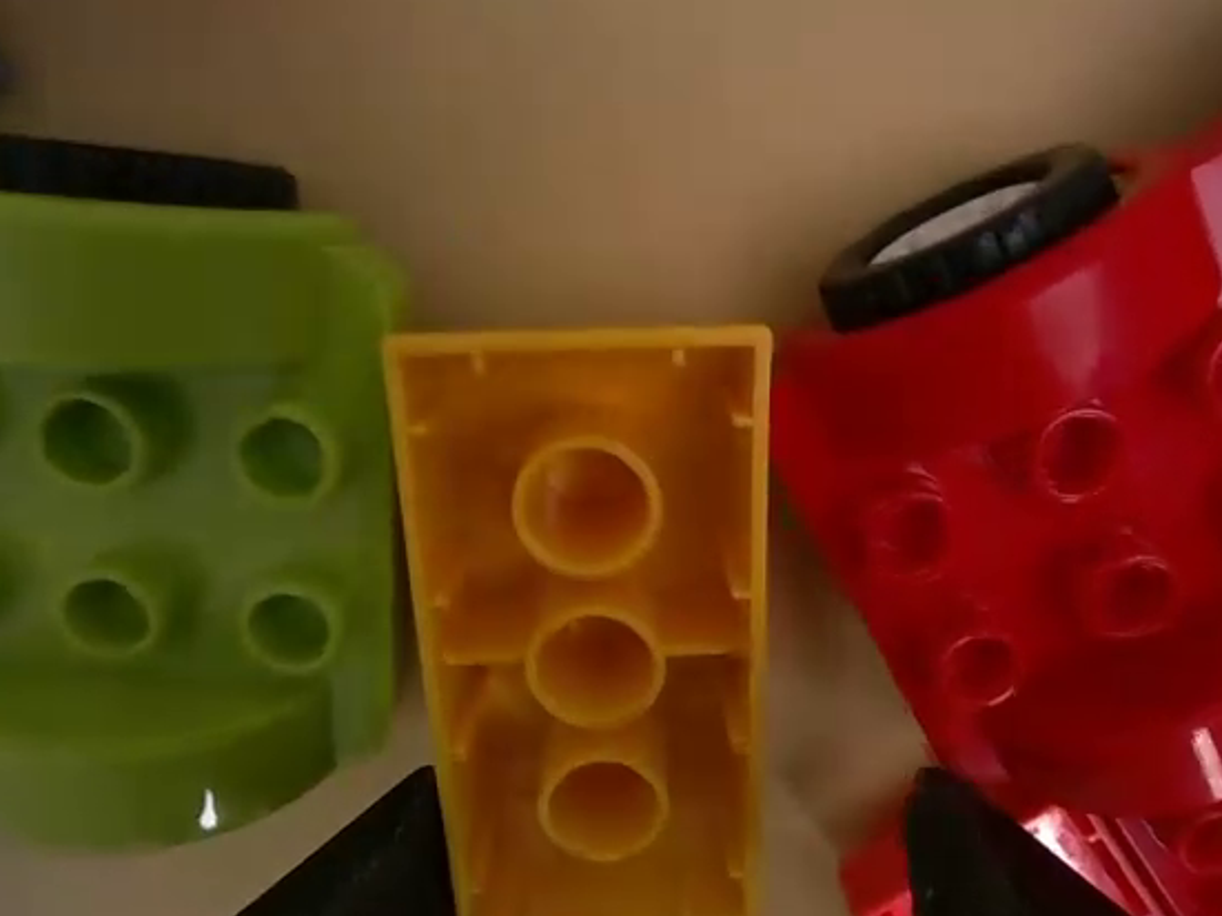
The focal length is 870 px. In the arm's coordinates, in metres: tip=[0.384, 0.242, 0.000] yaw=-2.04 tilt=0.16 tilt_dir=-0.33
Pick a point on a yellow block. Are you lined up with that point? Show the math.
Yellow block: at (597, 739)
Spot straight below the gripper: (682, 817)
Error right in the picture ~ -0.009 m
Error up in the picture ~ 0.011 m
Picture right, in the arm's axes = (cos(yaw), sin(yaw)) = (cos(-2.04), sin(-2.04)) = (-0.452, -0.892)
Picture up, in the arm's axes = (-sin(yaw), cos(yaw)) = (0.892, -0.452)
Move = error right * picture right + error up * picture up = -0.009 * (-0.452, -0.892) + 0.011 * (0.892, -0.452) = (0.014, 0.003) m
New position = tip + move = (0.384, 0.242) + (0.014, 0.003) = (0.398, 0.245) m
Length of the move = sqrt(0.014**2 + 0.003**2) = 0.014 m
Lined up (within 0.02 m)? 0.014 < 0.02, so yes
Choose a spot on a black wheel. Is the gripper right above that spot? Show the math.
Black wheel: at (970, 240)
Spot straight below the gripper: (682, 817)
Error right in the picture ~ 0.024 m
Error up in the picture ~ 0.061 m
Picture right, in the arm's axes = (cos(yaw), sin(yaw)) = (cos(-2.04), sin(-2.04)) = (-0.452, -0.892)
Picture up, in the arm's axes = (-sin(yaw), cos(yaw)) = (0.892, -0.452)
Move = error right * picture right + error up * picture up = 0.024 * (-0.452, -0.892) + 0.061 * (0.892, -0.452) = (0.044, -0.049) m
New position = tip + move = (0.384, 0.242) + (0.044, -0.049) = (0.428, 0.193) m
Length of the move = sqrt(0.044**2 + (-0.049)**2) = 0.066 m
Lined up (within 0.02 m)? 0.066 >= 0.02, so no
